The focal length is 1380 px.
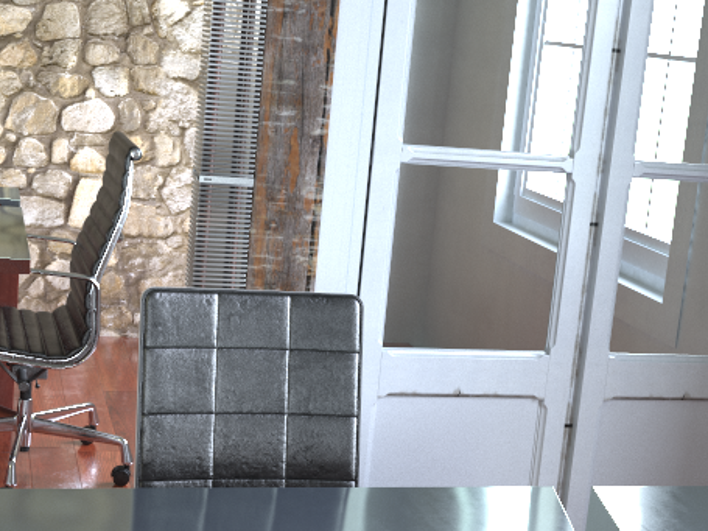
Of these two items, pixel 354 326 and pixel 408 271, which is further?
pixel 408 271

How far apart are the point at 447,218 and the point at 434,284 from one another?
0.15 meters

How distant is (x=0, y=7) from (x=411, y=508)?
12.6 feet

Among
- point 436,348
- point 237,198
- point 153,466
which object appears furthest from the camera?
point 436,348

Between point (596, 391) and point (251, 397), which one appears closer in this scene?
point (251, 397)

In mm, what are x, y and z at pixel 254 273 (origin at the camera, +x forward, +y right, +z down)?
(2920, -211, 17)

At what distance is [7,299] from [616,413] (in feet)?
7.09

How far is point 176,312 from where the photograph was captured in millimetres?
2569

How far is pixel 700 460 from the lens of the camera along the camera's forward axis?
332 cm

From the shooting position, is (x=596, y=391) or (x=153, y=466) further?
(x=596, y=391)

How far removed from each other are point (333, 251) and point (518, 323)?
475 millimetres

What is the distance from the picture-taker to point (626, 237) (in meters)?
3.15

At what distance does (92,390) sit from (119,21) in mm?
1563

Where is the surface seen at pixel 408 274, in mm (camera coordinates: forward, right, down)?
(3031, 120, 21)

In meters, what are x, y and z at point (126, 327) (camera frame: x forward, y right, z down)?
(5.90, -0.97, 0.27)

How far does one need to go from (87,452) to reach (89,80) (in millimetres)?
1862

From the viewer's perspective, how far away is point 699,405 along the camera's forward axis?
3291mm

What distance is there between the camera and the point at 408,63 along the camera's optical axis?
2934 mm

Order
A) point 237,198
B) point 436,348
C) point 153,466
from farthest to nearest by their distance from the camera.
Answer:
point 436,348 > point 237,198 > point 153,466

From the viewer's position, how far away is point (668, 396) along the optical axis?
3244mm

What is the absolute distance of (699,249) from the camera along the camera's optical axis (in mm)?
3203

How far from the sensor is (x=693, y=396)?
3.26 metres

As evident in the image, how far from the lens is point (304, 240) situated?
9.62 feet
